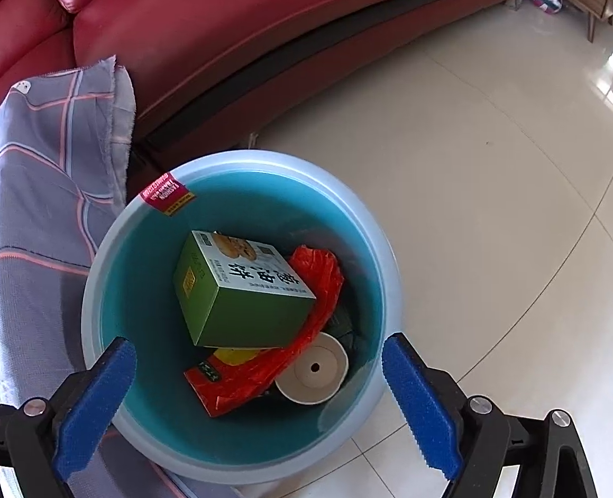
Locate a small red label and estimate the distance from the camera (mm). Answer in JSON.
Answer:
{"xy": [166, 194], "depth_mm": 241}

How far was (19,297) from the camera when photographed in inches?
7.04

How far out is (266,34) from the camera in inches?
16.79

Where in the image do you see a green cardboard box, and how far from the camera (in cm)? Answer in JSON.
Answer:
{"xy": [235, 300], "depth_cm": 23.9}

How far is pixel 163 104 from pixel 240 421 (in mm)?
432

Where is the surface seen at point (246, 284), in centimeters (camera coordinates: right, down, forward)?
(-4.6, 2.8, 24.8)

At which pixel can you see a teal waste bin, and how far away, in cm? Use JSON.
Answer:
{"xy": [370, 249], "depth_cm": 20.2}

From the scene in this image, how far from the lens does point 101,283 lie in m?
0.220

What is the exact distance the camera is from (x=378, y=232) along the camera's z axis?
19.7cm

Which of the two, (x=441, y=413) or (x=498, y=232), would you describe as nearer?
(x=441, y=413)

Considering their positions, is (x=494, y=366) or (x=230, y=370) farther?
(x=494, y=366)

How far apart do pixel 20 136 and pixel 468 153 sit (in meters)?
0.843

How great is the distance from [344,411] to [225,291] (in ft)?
0.391

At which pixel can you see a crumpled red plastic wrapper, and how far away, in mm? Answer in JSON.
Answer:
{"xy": [266, 367], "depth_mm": 287}

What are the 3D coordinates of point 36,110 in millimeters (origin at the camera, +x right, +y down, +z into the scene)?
(-385, -210, 321)

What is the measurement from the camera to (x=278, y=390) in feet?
0.983

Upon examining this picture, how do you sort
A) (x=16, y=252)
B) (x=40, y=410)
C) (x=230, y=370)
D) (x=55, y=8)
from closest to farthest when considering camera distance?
(x=40, y=410) < (x=16, y=252) < (x=230, y=370) < (x=55, y=8)

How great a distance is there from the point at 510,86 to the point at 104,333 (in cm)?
107.8

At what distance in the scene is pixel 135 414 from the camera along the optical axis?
192 millimetres

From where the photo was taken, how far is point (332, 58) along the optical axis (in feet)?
1.876

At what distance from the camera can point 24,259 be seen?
0.650 feet

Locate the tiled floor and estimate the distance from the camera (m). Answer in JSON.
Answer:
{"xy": [502, 228], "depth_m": 0.614}
